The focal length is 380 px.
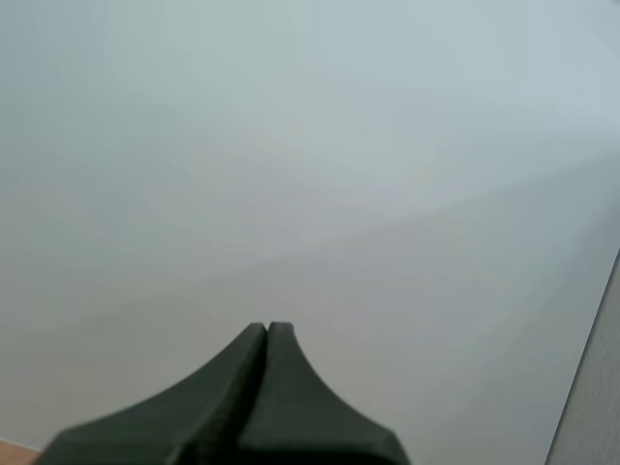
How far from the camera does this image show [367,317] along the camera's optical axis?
0.466 metres

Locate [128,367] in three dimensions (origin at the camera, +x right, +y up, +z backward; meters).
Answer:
(-0.221, -0.157, -0.446)

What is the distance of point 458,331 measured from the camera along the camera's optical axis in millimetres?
477

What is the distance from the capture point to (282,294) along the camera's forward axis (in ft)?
1.498

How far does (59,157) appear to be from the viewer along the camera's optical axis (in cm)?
42.6

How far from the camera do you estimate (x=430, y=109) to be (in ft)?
1.526

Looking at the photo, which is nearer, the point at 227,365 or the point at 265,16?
the point at 227,365

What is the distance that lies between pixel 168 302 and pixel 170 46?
301mm

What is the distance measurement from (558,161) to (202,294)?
480mm

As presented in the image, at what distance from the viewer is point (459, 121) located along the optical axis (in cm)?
46.9

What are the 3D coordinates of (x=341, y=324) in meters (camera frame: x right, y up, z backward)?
(0.036, -0.108, -0.464)

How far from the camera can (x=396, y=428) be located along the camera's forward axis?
47.6 cm

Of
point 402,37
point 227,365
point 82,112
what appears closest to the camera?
point 227,365

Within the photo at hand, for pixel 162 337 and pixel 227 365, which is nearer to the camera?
pixel 227 365

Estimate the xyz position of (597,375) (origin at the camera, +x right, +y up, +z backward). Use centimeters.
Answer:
(36.2, -17.7, -47.3)

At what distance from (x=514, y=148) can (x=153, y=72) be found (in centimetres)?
45.2

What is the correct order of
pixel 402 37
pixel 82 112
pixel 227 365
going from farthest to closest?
pixel 402 37
pixel 82 112
pixel 227 365

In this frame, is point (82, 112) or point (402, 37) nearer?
point (82, 112)

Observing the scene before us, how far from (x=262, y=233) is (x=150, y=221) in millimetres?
131

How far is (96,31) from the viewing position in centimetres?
42.5

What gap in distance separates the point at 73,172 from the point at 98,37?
0.518ft

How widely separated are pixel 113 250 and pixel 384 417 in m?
0.389

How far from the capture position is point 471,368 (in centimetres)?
48.0
